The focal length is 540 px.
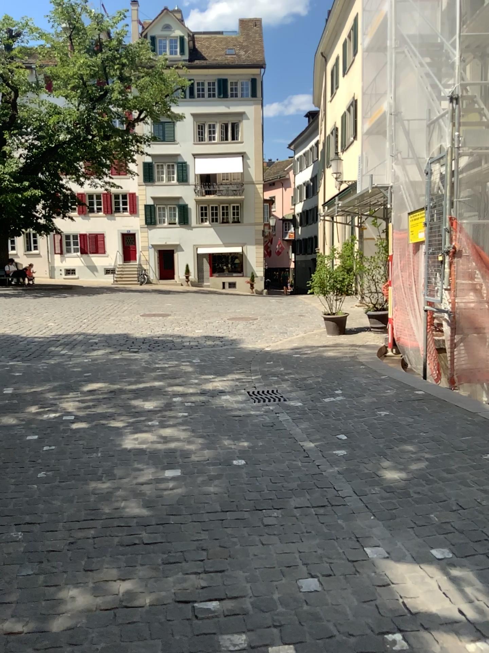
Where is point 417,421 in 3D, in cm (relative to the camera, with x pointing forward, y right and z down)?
(464, 148, 82)

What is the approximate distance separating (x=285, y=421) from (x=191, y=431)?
87cm

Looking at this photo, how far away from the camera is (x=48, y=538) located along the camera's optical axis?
2781mm

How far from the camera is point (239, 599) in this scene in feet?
7.46

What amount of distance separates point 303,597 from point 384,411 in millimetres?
2893

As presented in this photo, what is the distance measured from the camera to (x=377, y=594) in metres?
2.31

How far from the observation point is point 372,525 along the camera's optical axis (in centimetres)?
293

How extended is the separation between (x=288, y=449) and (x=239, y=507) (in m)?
1.08

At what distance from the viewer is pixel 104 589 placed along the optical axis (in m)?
2.34

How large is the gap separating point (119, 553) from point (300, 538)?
2.99 ft

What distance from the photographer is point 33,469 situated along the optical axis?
12.1 feet

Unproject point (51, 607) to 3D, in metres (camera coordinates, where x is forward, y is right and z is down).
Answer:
(2.22, -0.80, 1.16)

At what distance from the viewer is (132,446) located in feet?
13.6

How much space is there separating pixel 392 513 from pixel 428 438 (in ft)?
4.26

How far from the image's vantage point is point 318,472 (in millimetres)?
3697

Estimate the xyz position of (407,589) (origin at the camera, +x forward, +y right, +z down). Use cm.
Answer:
(235, 70, 115)

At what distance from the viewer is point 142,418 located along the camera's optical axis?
488 centimetres
